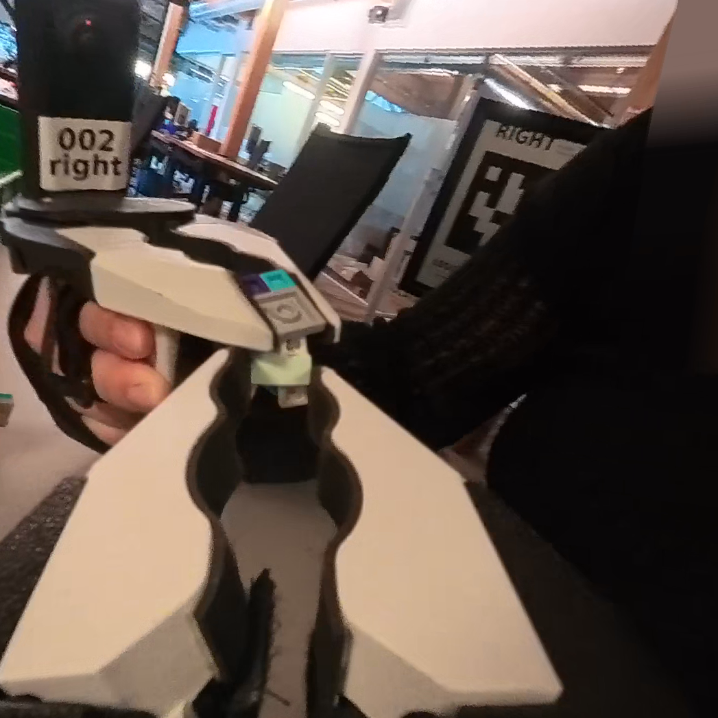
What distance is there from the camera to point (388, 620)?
2.70 inches

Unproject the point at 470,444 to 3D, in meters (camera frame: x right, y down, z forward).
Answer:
(0.103, 0.092, 0.558)

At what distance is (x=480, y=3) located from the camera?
5.291m

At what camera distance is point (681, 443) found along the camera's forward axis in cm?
28.9

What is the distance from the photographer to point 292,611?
221 millimetres

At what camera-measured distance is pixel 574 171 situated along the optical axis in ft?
1.286

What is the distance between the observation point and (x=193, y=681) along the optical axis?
0.063 m

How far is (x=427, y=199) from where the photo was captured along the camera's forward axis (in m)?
4.864

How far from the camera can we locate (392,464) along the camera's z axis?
0.099 m

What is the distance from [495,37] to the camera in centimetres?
508.8

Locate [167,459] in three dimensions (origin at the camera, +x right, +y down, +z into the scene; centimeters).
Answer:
(-3.5, 1.9, 9.3)
